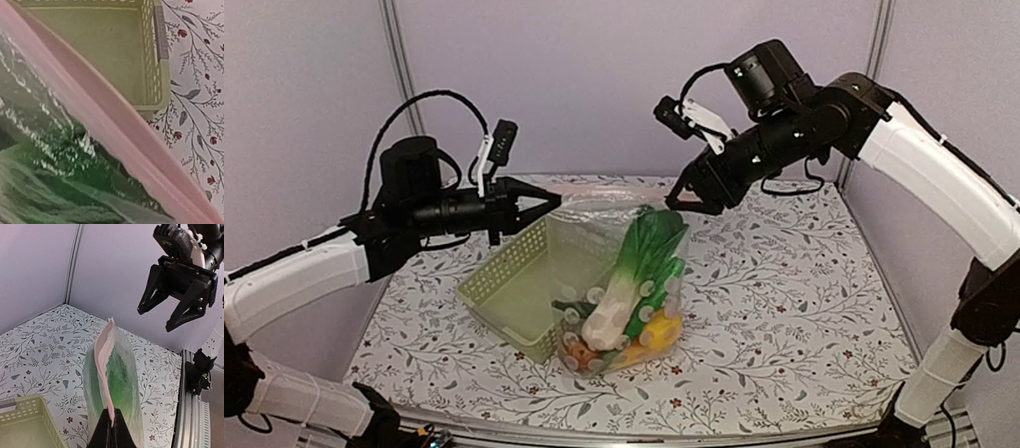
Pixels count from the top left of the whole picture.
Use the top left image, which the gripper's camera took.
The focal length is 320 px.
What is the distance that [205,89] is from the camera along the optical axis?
458 mm

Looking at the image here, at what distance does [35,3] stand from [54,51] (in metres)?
0.389

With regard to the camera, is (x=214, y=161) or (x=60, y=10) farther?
(x=60, y=10)

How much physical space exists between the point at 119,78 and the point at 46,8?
167 millimetres

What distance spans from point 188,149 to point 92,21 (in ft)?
0.785

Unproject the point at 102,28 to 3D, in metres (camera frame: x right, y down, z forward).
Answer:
(-0.014, -0.128, 0.478)

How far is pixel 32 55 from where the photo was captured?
129 millimetres

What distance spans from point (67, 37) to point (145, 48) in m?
0.119

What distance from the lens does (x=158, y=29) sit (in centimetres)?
38.8

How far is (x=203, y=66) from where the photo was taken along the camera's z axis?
1.544ft

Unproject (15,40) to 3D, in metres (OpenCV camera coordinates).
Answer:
(-0.041, -0.031, 0.130)

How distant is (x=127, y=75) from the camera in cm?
45.5

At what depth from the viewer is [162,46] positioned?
0.381 metres

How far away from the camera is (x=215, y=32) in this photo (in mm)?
492

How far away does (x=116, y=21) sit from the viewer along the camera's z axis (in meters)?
0.484
